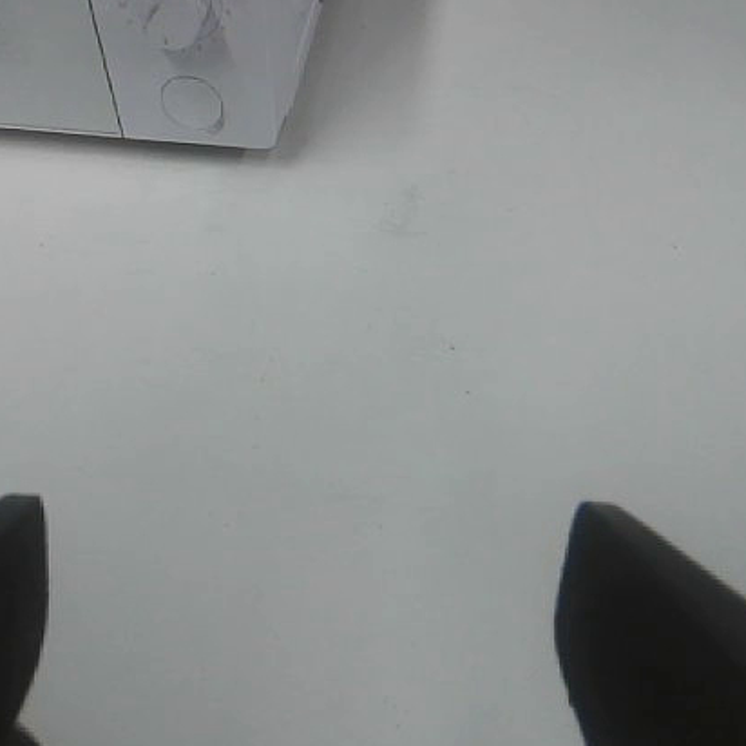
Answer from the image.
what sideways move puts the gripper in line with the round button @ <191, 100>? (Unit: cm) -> 5.7cm to the left
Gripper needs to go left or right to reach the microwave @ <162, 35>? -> left
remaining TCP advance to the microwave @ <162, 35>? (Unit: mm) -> about 376mm
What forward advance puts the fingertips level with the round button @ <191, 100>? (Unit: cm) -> about 41.3cm
